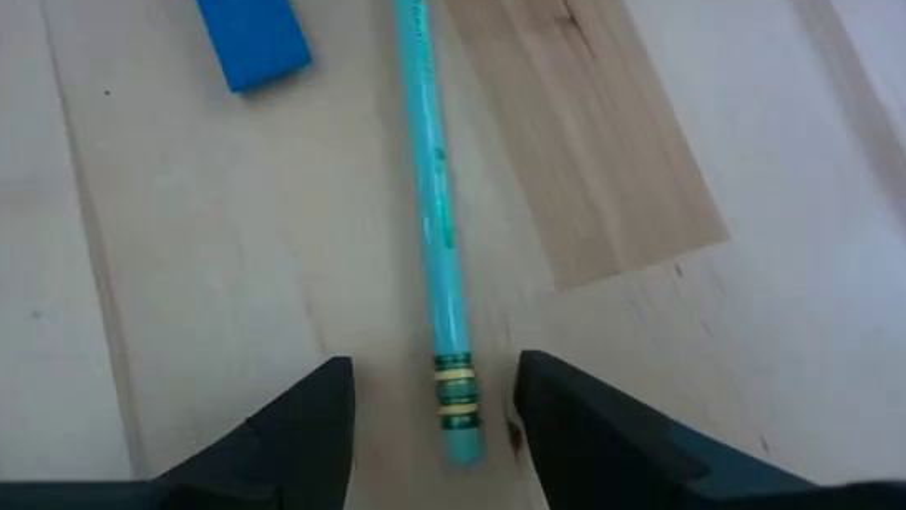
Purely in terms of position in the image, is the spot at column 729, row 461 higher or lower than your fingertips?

Lower.

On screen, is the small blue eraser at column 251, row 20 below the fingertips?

No.

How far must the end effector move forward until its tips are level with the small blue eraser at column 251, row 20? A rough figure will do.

18 mm.

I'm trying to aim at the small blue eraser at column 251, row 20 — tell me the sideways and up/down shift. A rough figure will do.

Left 36 mm, up 68 mm.

